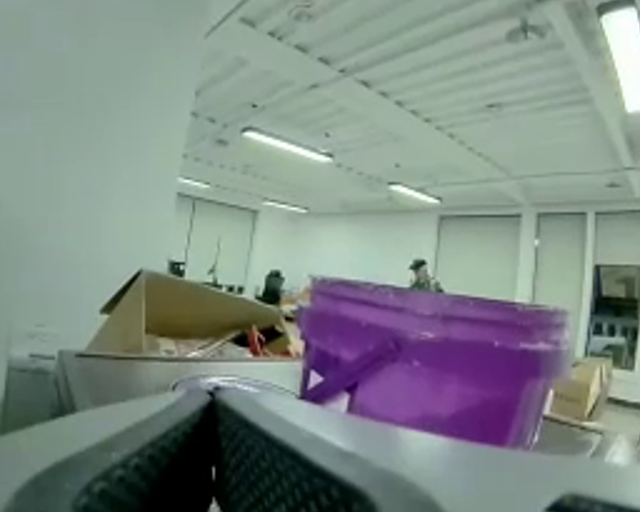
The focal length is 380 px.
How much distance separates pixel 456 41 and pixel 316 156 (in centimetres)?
202.5

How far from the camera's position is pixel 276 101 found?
3.363 metres

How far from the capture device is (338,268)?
5.595m

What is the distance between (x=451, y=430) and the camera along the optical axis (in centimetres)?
18.1

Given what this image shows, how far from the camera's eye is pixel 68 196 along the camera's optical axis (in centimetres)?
115.5

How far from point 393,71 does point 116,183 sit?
2.355m

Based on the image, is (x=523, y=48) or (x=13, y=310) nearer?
(x=13, y=310)

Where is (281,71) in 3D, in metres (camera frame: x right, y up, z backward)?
(-0.234, 1.360, -2.594)

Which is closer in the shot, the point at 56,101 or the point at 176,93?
the point at 56,101

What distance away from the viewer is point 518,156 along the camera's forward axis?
13.998ft

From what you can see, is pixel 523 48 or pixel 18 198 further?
pixel 523 48

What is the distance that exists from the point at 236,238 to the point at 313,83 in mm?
3023

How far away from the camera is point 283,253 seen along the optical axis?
19.239ft

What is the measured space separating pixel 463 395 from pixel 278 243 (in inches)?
226.25

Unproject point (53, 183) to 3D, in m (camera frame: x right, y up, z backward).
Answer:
(-0.937, 0.249, -1.100)

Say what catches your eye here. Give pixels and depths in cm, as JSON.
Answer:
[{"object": "purple bucket", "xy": [436, 363], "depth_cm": 18.0}]

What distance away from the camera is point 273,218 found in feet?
19.415

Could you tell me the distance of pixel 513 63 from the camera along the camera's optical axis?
8.268 feet
